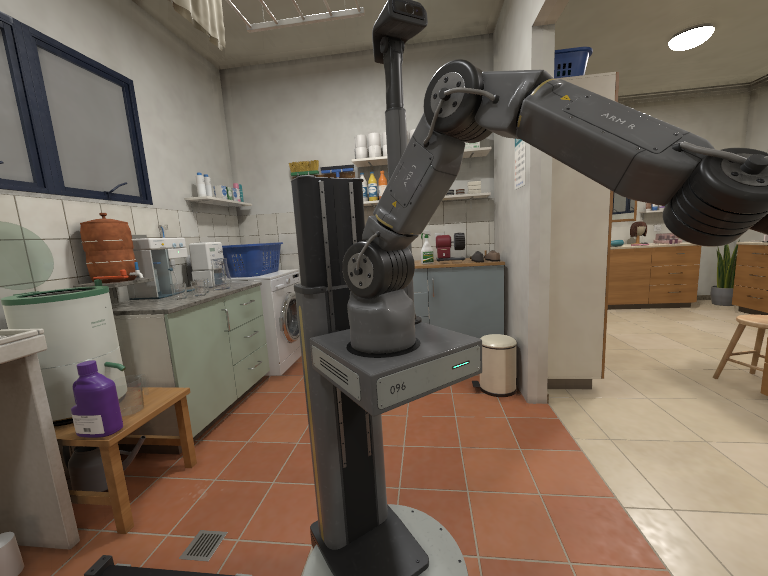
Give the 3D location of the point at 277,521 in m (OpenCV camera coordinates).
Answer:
(-0.434, 0.951, 1.342)

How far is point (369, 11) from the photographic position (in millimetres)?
2375

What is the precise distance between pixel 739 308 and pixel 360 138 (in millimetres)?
4796

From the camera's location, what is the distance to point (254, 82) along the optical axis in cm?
302.3

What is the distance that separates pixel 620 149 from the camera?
1.155 feet

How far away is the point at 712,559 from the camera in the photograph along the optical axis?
109.5 centimetres

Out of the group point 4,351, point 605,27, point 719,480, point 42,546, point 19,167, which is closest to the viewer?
point 4,351

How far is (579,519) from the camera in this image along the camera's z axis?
4.173ft

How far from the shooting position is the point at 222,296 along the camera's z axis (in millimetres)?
2102

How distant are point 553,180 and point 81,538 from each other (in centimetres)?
292.7

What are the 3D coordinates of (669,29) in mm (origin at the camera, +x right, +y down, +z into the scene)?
(2440, -2209, 2816)

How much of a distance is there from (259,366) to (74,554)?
4.530 ft

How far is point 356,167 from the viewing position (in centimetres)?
303.1

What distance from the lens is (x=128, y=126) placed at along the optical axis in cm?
210.4

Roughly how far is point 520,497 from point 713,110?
5.54 meters

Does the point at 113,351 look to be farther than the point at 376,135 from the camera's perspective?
No

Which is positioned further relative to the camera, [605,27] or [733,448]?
[605,27]

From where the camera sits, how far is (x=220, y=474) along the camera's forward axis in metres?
1.64

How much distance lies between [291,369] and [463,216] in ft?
6.77

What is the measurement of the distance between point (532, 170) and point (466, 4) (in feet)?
4.76

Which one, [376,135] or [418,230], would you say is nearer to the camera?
[418,230]

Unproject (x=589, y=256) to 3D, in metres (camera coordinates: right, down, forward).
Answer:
(1.323, -0.203, 2.121)

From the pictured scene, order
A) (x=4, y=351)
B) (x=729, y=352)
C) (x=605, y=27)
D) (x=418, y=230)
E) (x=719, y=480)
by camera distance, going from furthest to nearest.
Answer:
(x=605, y=27)
(x=729, y=352)
(x=719, y=480)
(x=4, y=351)
(x=418, y=230)
